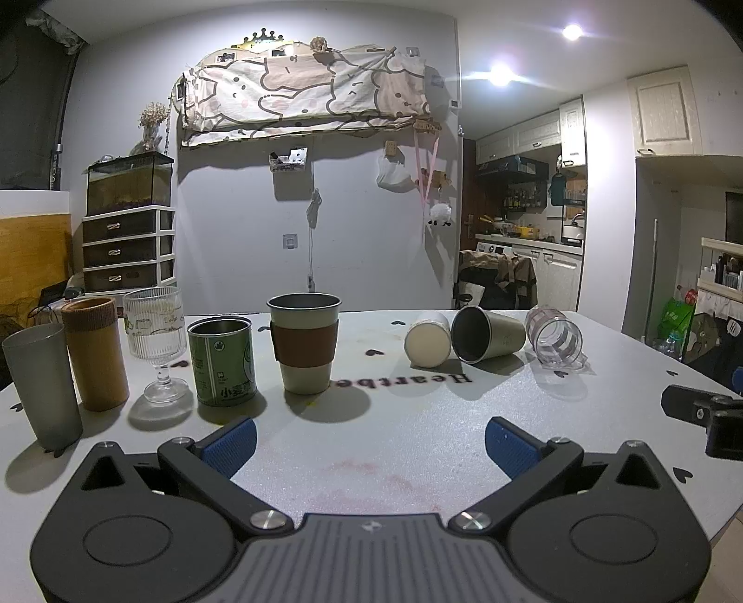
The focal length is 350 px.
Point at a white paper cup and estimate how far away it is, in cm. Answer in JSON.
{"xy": [429, 337], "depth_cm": 46.0}
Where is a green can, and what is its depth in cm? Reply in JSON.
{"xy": [220, 342], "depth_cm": 33.3}
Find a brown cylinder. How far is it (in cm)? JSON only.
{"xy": [91, 323], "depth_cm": 28.1}
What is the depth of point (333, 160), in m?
1.18
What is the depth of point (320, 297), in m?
0.41
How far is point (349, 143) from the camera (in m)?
1.17
